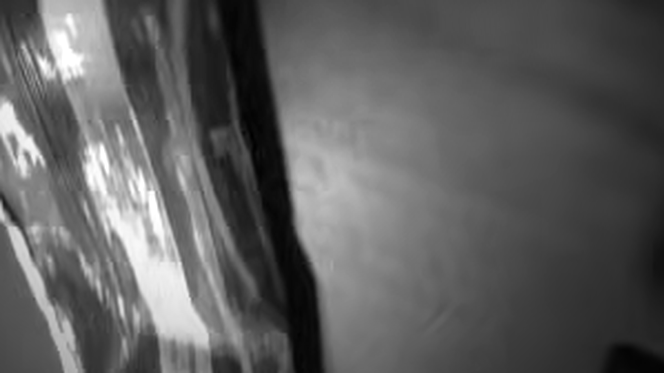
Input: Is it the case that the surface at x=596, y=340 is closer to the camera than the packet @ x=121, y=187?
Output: no
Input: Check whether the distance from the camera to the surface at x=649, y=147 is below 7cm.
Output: no
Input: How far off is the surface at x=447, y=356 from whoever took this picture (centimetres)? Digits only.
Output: 12.8
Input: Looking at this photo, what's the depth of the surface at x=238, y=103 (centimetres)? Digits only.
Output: 11.2
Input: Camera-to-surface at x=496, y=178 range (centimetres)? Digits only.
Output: 11.0
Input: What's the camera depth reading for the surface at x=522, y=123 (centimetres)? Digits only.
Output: 10.5
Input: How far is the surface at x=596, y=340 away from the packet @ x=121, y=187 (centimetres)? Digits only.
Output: 7.7
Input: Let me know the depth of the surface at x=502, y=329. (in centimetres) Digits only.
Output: 12.3
